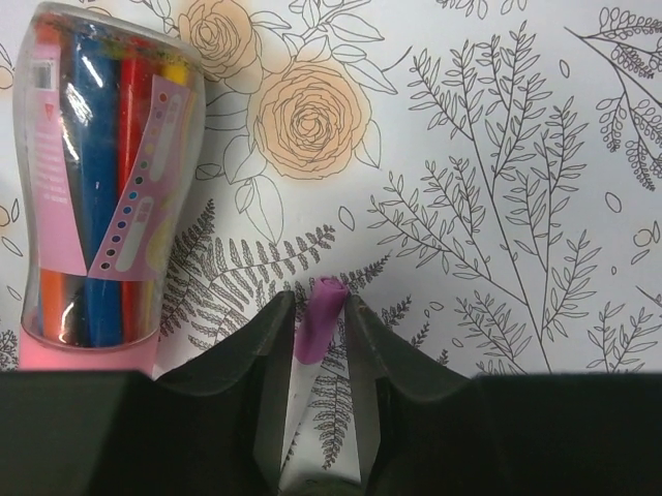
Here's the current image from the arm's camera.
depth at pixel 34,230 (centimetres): 11.3
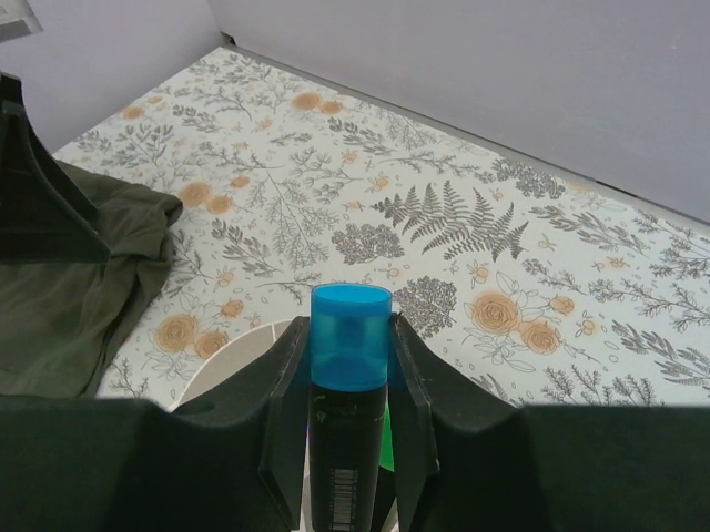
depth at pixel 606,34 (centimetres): 37.3
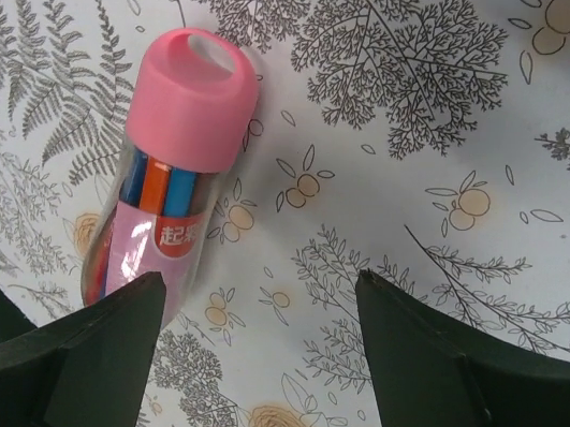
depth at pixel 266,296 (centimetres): 19.9
